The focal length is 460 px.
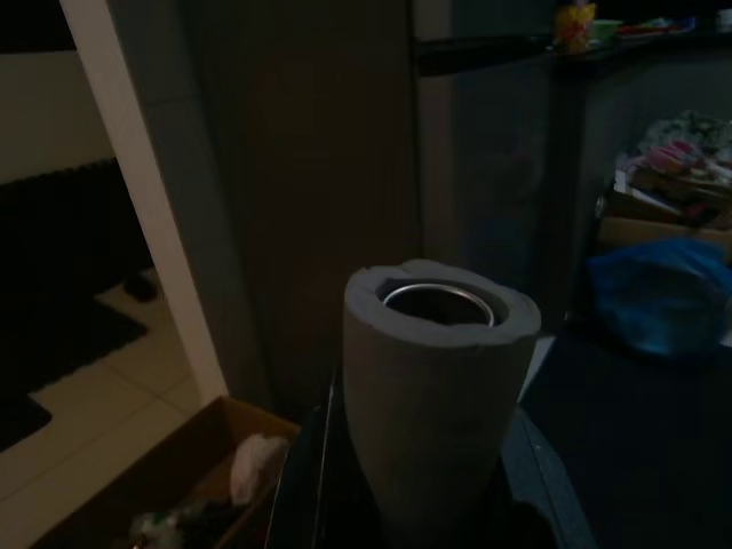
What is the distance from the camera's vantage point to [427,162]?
60.5 centimetres

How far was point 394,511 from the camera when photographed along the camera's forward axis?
65mm

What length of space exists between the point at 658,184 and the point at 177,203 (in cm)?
122.2

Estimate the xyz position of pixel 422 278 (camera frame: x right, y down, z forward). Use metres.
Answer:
(0.009, 0.001, 0.077)

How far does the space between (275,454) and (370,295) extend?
83.0 centimetres

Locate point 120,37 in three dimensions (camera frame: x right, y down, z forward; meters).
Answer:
(-0.376, -0.359, 0.709)

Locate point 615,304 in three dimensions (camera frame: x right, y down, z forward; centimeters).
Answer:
(62.5, 8.5, 115.5)

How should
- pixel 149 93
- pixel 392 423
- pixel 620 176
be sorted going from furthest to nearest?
1. pixel 620 176
2. pixel 149 93
3. pixel 392 423

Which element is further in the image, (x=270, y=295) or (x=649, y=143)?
(x=649, y=143)

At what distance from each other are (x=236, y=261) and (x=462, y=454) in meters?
0.901

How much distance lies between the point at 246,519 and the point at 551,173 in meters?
0.886

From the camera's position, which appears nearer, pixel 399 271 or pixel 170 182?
pixel 399 271

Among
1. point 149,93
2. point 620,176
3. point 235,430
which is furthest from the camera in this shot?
point 620,176

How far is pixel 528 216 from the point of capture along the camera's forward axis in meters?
0.939

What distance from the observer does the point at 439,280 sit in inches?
3.04

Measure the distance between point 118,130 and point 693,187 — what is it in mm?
1361

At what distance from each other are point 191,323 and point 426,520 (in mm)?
946

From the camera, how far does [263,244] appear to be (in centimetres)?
86.2

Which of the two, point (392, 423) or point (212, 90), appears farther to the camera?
point (212, 90)

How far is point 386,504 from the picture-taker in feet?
0.214

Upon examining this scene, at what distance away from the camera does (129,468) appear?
2.653ft

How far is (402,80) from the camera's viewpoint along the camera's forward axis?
576 mm

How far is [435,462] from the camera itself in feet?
0.201
